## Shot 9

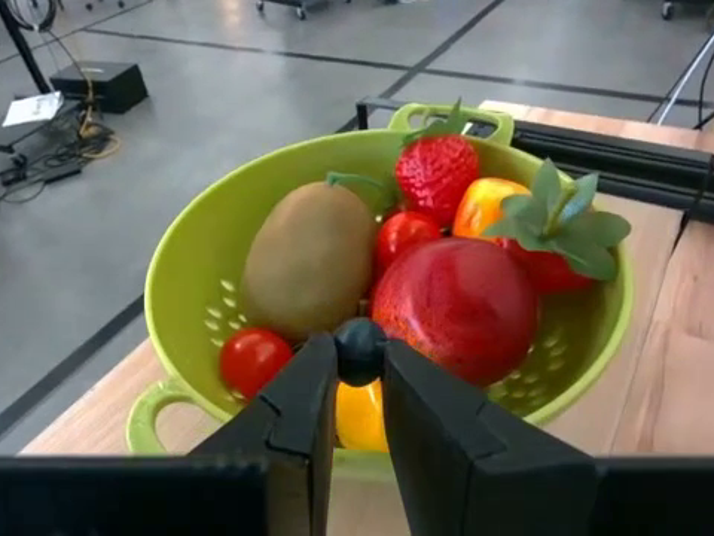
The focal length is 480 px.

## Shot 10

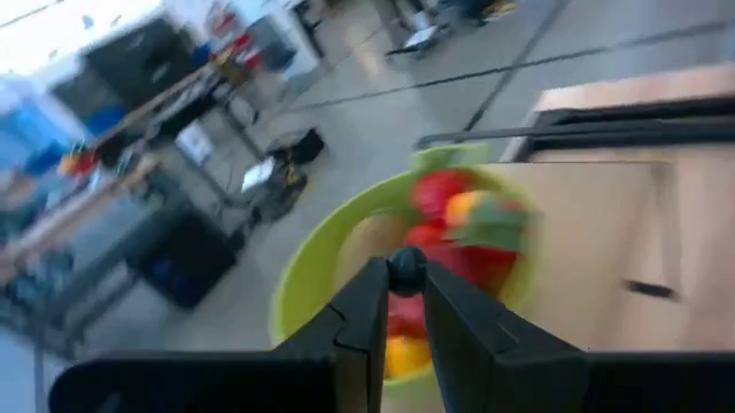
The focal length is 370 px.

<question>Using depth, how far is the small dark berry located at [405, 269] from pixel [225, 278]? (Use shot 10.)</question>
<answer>270.9 centimeters</answer>
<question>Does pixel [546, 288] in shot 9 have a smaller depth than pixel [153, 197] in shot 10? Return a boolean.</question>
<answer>True</answer>
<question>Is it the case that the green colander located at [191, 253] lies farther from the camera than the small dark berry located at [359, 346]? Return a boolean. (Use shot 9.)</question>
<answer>True</answer>
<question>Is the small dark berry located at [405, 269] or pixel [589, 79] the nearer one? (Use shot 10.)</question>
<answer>The small dark berry located at [405, 269]</answer>
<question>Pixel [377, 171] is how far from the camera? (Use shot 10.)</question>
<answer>267.7 centimeters</answer>
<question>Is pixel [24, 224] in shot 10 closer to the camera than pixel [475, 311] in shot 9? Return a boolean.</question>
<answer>False</answer>
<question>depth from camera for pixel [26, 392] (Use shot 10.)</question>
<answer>253.2 centimeters</answer>
